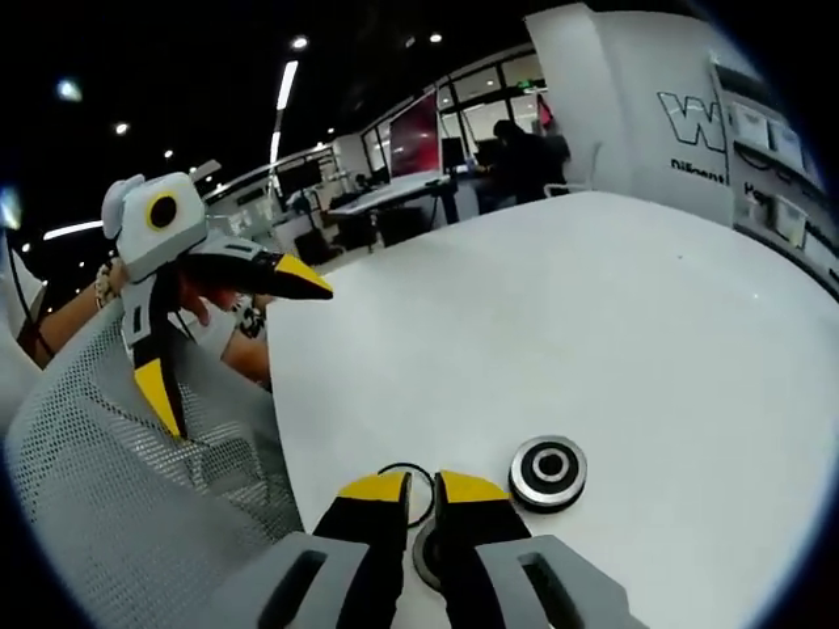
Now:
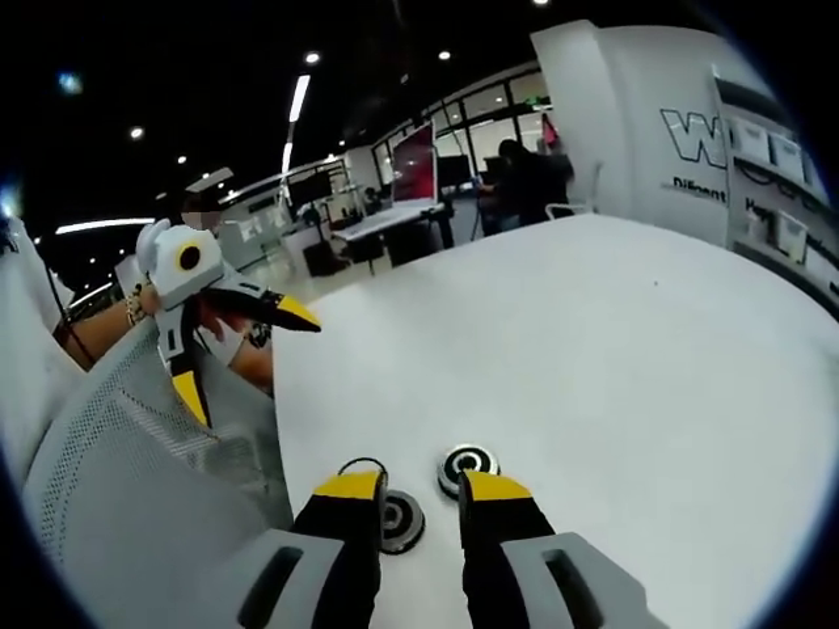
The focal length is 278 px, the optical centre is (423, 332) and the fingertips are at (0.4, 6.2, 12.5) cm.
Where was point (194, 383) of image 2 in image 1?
[161, 372]
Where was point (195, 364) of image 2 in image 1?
[168, 352]
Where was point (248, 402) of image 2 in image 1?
[242, 399]
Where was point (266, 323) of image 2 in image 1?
[260, 299]
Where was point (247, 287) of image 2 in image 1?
[236, 249]
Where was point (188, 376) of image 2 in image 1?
[154, 365]
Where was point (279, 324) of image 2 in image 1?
[279, 293]
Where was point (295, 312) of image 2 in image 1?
[298, 274]
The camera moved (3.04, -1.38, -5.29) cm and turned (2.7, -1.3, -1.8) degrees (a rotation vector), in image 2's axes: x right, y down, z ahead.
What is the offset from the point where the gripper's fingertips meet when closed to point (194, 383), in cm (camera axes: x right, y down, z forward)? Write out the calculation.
Same point in image 1: (161, 372)
Lens distortion: too large to triangulate
Depth ≈ 15.6 cm
Right of the camera ≈ -17.4 cm
Down from the camera ≈ 3.8 cm
From the fingertips = (right, down, depth) - fingertips = (-17.4, 3.8, 15.6) - (0.4, 6.2, 12.5) = (-17.8, -2.4, 3.1) cm
Between the fingers? no
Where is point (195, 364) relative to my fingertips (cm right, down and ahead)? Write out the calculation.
Same point in image 1: (168, 352)
Lens distortion: too large to triangulate
Depth ≈ 17.1 cm
Right of the camera ≈ -18.7 cm
Down from the camera ≈ 2.6 cm
From the fingertips = (right, down, depth) - fingertips = (-18.7, 2.6, 17.1) - (0.4, 6.2, 12.5) = (-19.1, -3.6, 4.6) cm
Between the fingers? no
